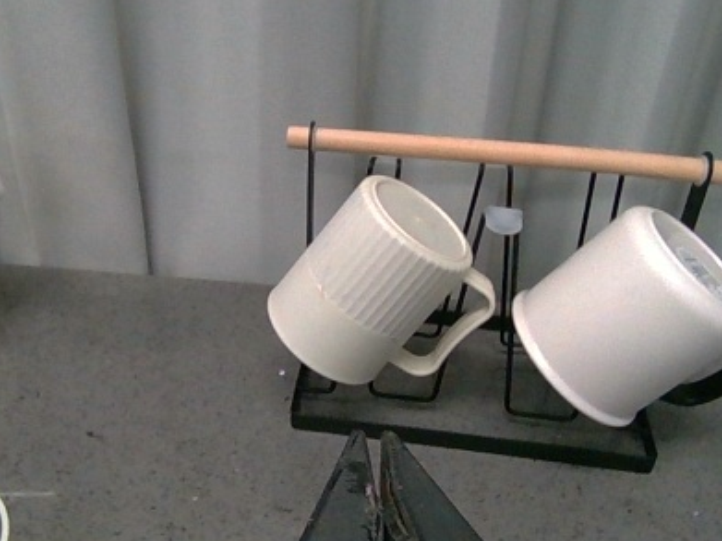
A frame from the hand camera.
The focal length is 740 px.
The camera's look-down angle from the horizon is 32°.
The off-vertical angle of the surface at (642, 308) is 17°.
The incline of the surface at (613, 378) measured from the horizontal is 88°.
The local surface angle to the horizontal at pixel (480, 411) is 2°.
